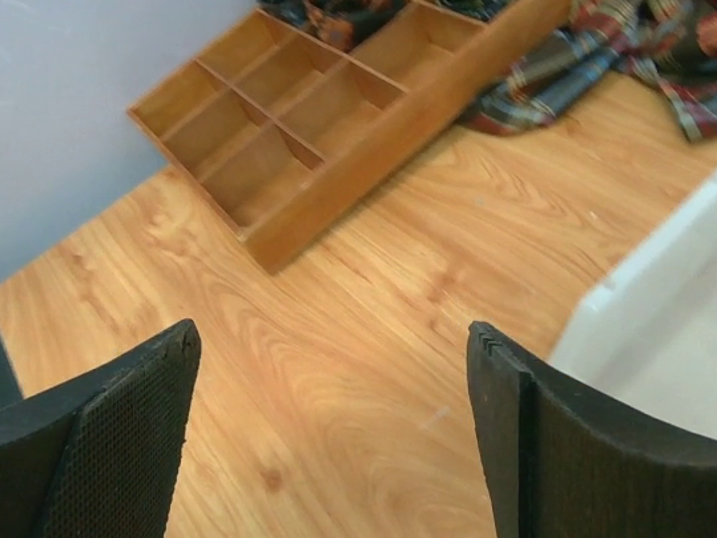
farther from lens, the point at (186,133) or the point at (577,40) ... the point at (186,133)
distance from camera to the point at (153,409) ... 115mm
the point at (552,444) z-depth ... 87mm
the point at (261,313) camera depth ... 430mm
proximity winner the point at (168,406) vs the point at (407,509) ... the point at (168,406)
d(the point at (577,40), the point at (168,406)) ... 445mm
